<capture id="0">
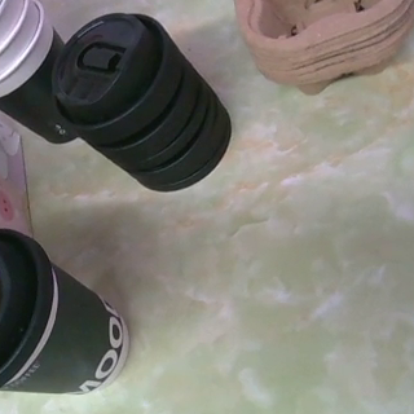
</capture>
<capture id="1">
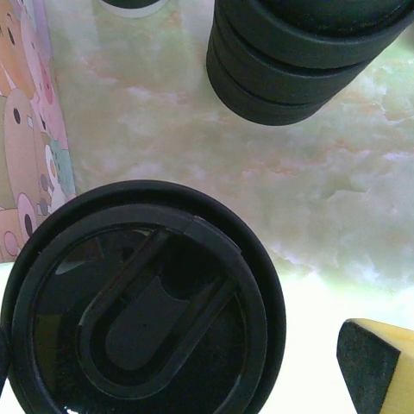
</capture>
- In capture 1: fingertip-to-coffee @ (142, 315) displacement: Left by 9 mm, up by 6 mm, forward by 3 mm.
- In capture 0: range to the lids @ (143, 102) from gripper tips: 230 mm.
